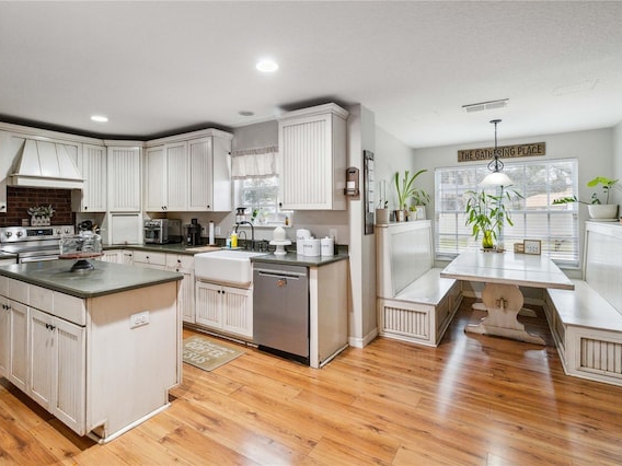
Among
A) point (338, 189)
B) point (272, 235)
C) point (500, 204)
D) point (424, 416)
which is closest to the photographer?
point (424, 416)

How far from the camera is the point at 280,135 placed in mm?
3532

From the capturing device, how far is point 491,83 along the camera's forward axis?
299 centimetres

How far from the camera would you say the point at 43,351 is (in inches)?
84.6

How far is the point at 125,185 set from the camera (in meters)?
4.76

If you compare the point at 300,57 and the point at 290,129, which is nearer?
the point at 300,57

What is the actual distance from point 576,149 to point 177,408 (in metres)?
5.62

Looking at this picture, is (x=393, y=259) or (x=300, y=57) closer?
(x=300, y=57)

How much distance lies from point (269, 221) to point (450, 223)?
3175 millimetres

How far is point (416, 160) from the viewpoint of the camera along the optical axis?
5.85m

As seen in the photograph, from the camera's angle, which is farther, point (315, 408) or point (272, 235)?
point (272, 235)

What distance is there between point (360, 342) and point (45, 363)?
2634mm

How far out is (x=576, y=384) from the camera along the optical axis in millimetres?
2817

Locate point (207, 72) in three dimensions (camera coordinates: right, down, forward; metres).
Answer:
(-0.82, -1.27, 2.67)

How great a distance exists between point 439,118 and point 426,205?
203 cm

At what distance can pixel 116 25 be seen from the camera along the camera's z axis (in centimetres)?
198

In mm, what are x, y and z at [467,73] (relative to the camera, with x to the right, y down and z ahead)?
(1246, -1277, 2769)

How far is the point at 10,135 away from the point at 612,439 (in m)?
5.99

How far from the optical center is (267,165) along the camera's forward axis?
4.04m

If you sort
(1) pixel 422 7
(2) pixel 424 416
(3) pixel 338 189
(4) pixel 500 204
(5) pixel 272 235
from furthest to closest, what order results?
(4) pixel 500 204
(5) pixel 272 235
(3) pixel 338 189
(2) pixel 424 416
(1) pixel 422 7

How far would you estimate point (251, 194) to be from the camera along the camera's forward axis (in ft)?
14.5

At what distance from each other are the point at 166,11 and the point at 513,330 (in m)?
4.26

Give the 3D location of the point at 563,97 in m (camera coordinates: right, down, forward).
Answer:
(2.43, -1.31, 3.37)
